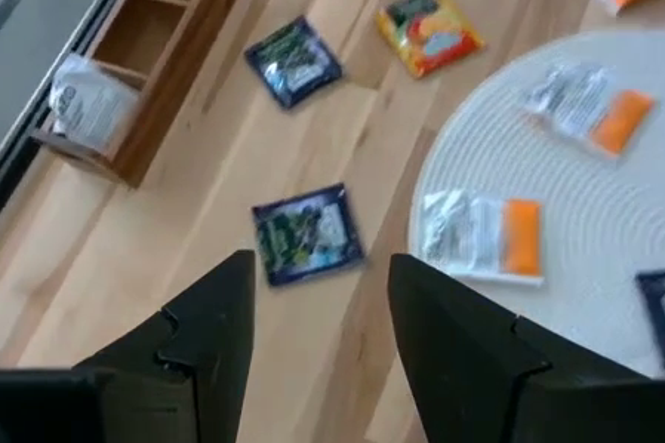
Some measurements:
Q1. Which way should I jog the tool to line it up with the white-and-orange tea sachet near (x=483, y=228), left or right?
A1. The white-and-orange tea sachet near (x=483, y=228)? right.

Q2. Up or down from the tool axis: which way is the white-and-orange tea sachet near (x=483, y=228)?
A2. It's down.

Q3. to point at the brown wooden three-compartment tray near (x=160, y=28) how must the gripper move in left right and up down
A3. Roughly 13.2 cm left and 4.8 cm up.

